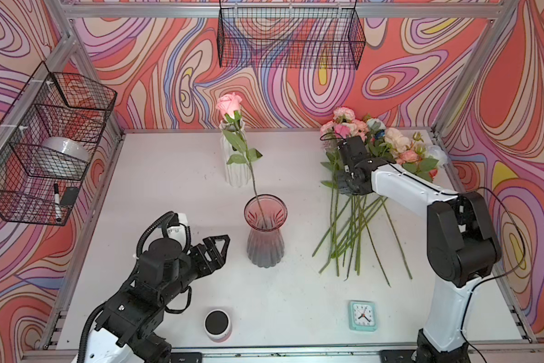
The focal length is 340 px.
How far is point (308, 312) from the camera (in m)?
0.835
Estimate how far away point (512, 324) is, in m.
0.821
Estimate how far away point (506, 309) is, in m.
0.841
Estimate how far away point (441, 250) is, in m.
0.538
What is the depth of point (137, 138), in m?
1.267
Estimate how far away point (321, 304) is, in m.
0.838
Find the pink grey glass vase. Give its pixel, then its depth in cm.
(265, 215), 82.0 cm
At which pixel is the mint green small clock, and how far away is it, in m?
(362, 314), 0.809 m
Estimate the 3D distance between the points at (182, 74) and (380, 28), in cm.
63.3
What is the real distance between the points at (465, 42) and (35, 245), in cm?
132.6
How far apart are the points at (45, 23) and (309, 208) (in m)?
0.877
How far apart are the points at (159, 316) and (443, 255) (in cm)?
47.5
